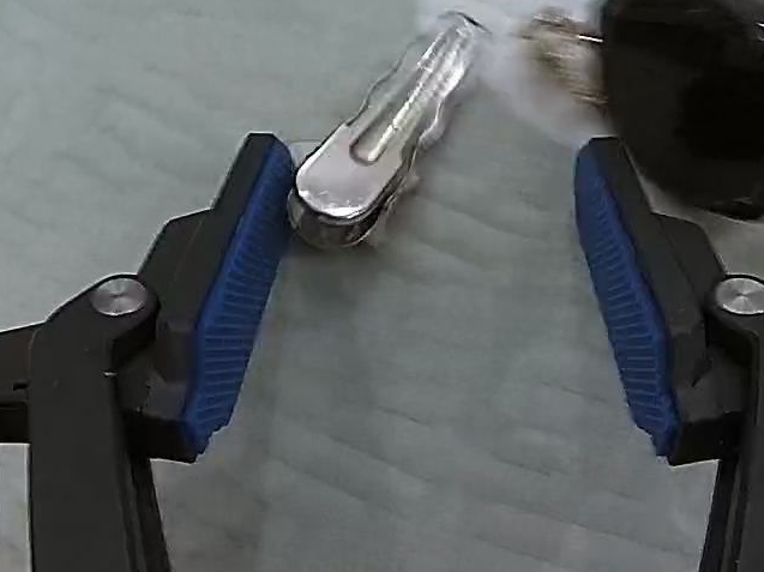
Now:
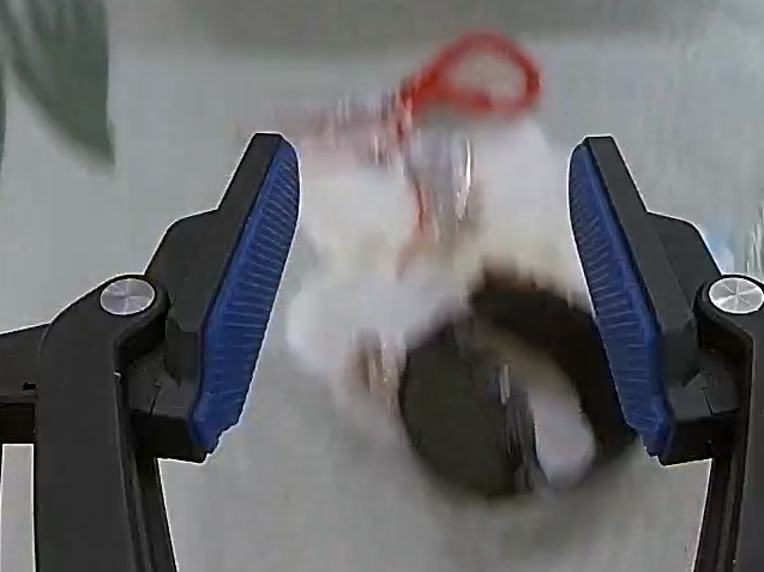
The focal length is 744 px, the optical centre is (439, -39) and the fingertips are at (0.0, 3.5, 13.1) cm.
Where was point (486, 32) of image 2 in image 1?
out of view
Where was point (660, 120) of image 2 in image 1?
out of view
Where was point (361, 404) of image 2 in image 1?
[531, 103]
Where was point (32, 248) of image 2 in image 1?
out of view
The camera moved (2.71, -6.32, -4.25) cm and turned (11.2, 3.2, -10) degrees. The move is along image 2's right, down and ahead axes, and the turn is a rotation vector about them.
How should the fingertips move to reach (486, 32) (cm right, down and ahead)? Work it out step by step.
Same point in image 1: out of view, so can't triangulate
Estimated depth: about 30.4 cm
Right of the camera = (x - centre x) * depth / focal length = (486 - 439) * 30.4 / 744 = 1.9 cm
Down from the camera = (y - centre y) * depth / focal length = (32 - (-39)) * 30.4 / 744 = 2.9 cm
Offset = (right, down, depth) - fingertips = (1.9, 2.9, 30.4) - (0.0, 3.5, 13.1) = (1.9, -0.6, 17.3) cm
Between the fingers? no
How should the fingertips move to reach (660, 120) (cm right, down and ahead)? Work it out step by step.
Same point in image 1: out of view, so can't triangulate
Estimated depth: about 29.4 cm
Right of the camera: about 9.1 cm
Down from the camera: about 6.6 cm
Offset = (right, down, depth) - fingertips = (9.1, 6.6, 29.4) - (0.0, 3.5, 13.1) = (9.1, 3.1, 16.3) cm
Between the fingers? no
